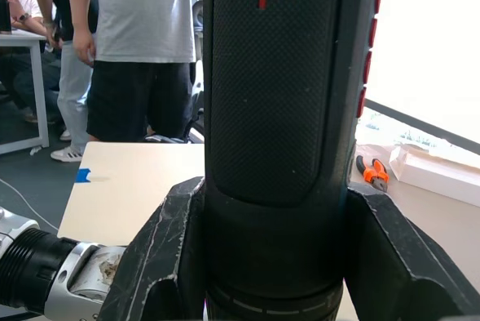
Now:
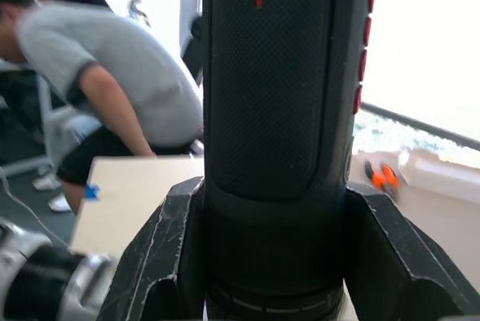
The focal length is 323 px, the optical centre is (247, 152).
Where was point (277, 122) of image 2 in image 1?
moved
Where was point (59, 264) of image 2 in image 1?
[46, 248]
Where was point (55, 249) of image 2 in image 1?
[43, 232]
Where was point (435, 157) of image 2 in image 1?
[425, 153]
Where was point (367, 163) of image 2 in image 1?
[358, 158]
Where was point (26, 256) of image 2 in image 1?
[13, 240]
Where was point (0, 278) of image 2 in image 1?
out of view
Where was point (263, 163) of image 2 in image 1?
moved
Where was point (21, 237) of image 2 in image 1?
[9, 220]
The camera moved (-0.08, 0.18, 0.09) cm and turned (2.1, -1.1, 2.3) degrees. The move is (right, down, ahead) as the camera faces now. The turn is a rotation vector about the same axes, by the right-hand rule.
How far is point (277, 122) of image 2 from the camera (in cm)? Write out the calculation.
Match in image 1: it moved, so can't triangulate
Depth by eye ~ 6.2 cm
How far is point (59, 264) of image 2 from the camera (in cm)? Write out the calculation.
Match in image 1: (46, 248)
Lens distortion: small
Without the rotation = (46, 248) rotated by (-2.1, 1.1, -2.3) degrees = (56, 268)
Parallax in y = 268 - 264 = 4 px, too small to triangulate
Depth by eye ~ 24.6 cm
